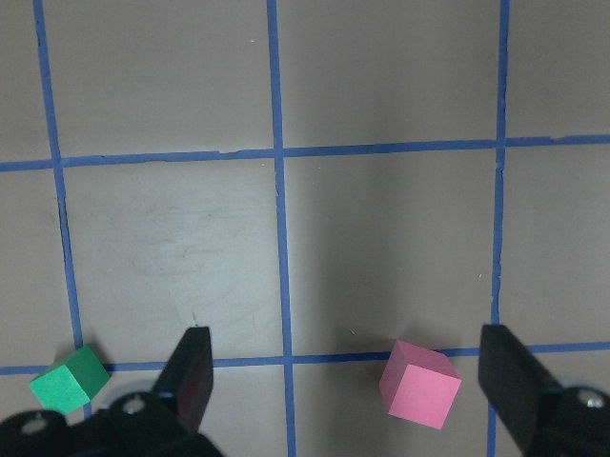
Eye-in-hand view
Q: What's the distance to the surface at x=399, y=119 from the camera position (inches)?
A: 18.6 inches
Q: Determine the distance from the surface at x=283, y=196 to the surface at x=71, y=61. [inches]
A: 10.2 inches
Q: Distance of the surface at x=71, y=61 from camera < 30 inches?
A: yes
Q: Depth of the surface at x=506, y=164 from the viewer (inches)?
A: 18.9 inches
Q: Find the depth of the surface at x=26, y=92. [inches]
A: 18.3 inches
